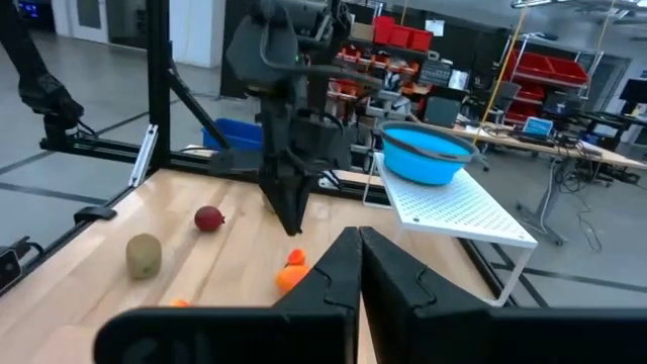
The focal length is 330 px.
Would you say the dark red ball is wider than 10 centimetres? (Y/N)
N
how far between the blue bowl seen at (428, 155) and the dark red ball seen at (209, 218)
Round it. Write numbers in words.
forty centimetres
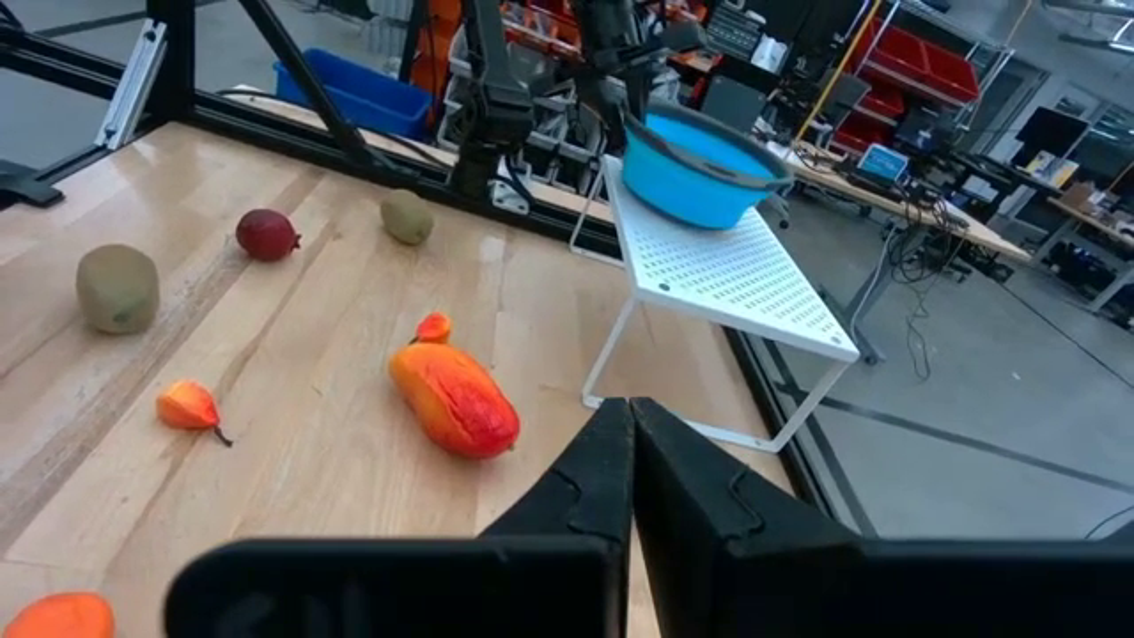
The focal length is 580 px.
Would you say the dark red pomegranate is wider than 9 centimetres? (Y/N)
N
how far between the blue bowl seen at (702, 174) and the dark red pomegranate seen at (266, 231)
Round it. Write numbers in words.
forty centimetres
